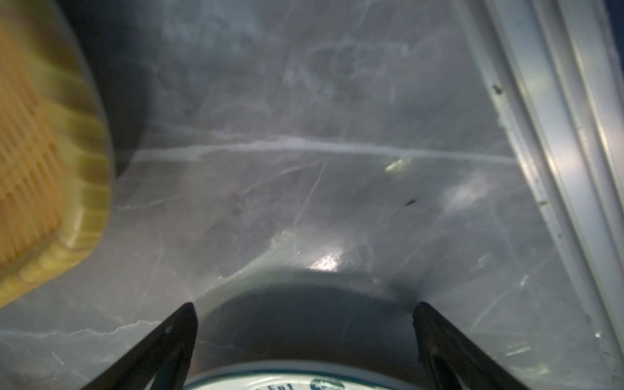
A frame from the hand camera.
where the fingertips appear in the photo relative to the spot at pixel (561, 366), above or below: above
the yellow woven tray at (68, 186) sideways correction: 7.0 cm to the left
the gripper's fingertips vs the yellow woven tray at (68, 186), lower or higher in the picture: lower
